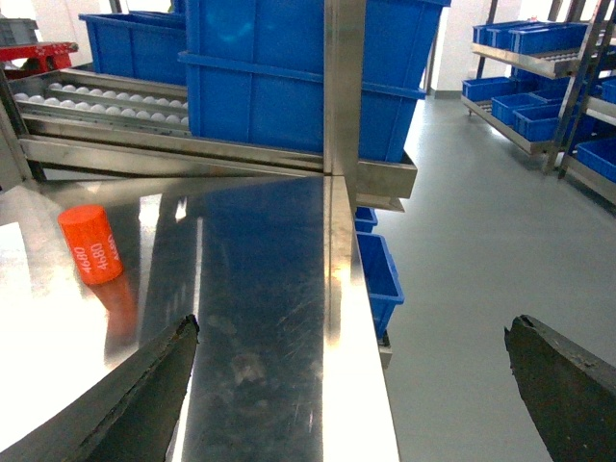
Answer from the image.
How far is the point at (290, 265) from where the picture was taken?
0.491 m or so.

Estimate the distance that separates the point at (172, 347) and the point at (587, 45).
About 3.215 m.

Work out how far the point at (172, 347) is from the camera's viewpoint.
Approximately 0.089 m.

What's the depth to the point at (587, 45)?
Depth: 2.450 m.

